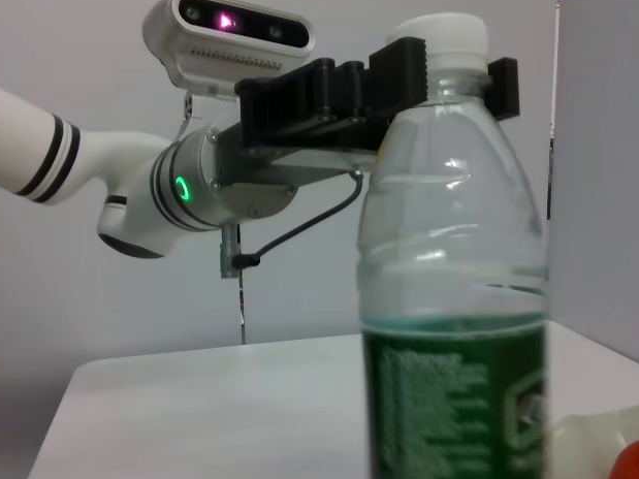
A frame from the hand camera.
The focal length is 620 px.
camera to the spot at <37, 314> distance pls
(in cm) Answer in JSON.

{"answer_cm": 73.2}

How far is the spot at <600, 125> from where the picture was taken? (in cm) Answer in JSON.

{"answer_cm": 70.1}

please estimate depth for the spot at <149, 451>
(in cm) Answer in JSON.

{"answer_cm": 51.1}

